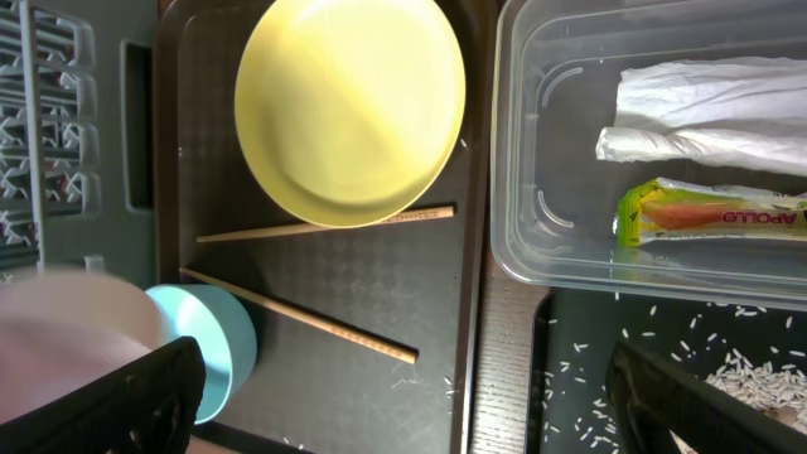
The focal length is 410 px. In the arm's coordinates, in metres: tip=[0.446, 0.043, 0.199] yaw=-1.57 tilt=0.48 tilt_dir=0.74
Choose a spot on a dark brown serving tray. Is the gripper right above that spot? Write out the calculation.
Dark brown serving tray: at (385, 276)
Going straight down, the gripper lands at: (495, 255)
Error right in the image ~ -0.084 m
Error up in the image ~ -0.023 m
Image right, in the arm's axes = (cos(yaw), sin(yaw)) = (cos(-1.57), sin(-1.57)) = (0.001, -1.000)
Image up, in the arm's axes = (-sin(yaw), cos(yaw)) = (1.000, 0.001)
Move = error right * image right + error up * image up = -0.084 * (0.001, -1.000) + (-0.023) * (1.000, 0.001) = (-0.023, 0.084) m
New position = tip + move = (0.446, 0.043) + (-0.023, 0.084) = (0.423, 0.127) m
Length of the move = sqrt((-0.023)**2 + 0.084**2) = 0.087 m
Lined up (within 0.02 m)? 0.087 >= 0.02, so no
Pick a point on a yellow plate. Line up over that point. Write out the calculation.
Yellow plate: at (351, 82)
Going straight down, the gripper lands at: (495, 255)
Error right in the image ~ -0.111 m
Error up in the image ~ 0.125 m
Image right, in the arm's axes = (cos(yaw), sin(yaw)) = (cos(-1.57), sin(-1.57)) = (0.001, -1.000)
Image up, in the arm's axes = (-sin(yaw), cos(yaw)) = (1.000, 0.001)
Move = error right * image right + error up * image up = -0.111 * (0.001, -1.000) + 0.125 * (1.000, 0.001) = (0.125, 0.111) m
New position = tip + move = (0.446, 0.043) + (0.125, 0.111) = (0.571, 0.154) m
Length of the move = sqrt(0.125**2 + 0.111**2) = 0.167 m
Lined up to begin with (within 0.02 m)? 0.167 >= 0.02, so no
